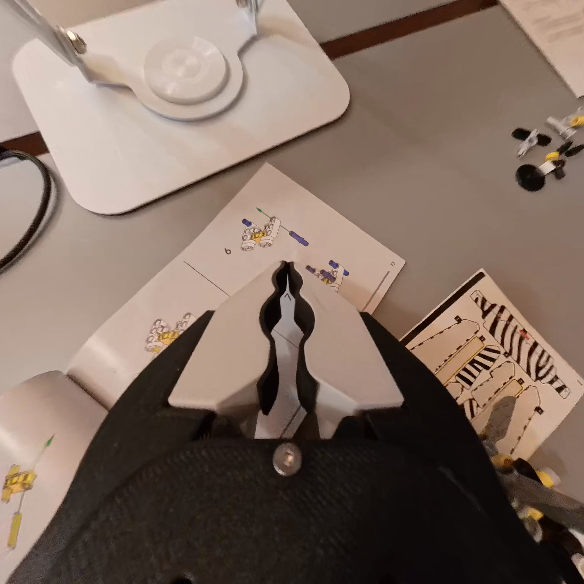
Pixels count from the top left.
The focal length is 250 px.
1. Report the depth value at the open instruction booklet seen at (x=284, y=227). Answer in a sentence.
The distance from the camera to the open instruction booklet seen at (x=284, y=227) is 175 millimetres.
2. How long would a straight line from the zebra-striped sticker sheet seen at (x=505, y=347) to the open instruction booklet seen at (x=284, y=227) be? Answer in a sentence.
The estimated distance from the open instruction booklet seen at (x=284, y=227) to the zebra-striped sticker sheet seen at (x=505, y=347) is 175 millimetres.
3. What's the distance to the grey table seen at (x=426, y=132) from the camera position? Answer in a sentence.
The distance between the lens and the grey table seen at (x=426, y=132) is 203 millimetres.
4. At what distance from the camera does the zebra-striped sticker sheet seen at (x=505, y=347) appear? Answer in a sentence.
The zebra-striped sticker sheet seen at (x=505, y=347) is at a depth of 169 millimetres.
